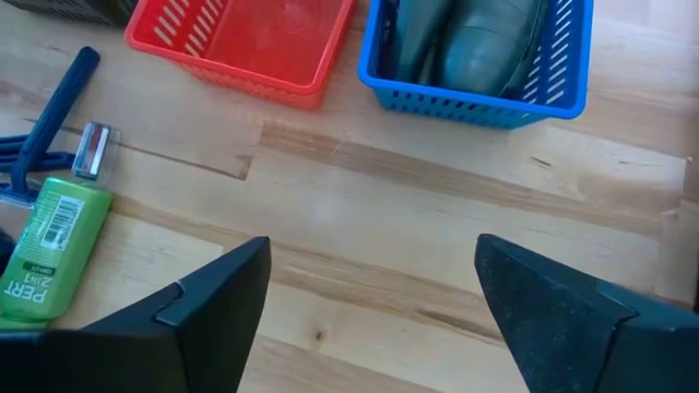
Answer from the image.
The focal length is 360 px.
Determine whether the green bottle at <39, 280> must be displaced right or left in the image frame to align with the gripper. Right
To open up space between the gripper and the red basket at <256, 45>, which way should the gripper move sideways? Right
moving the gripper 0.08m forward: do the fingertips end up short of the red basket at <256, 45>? Yes
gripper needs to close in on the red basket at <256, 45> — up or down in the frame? Up
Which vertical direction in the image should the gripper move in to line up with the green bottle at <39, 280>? Down
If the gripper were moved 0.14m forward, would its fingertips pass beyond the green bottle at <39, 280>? Yes
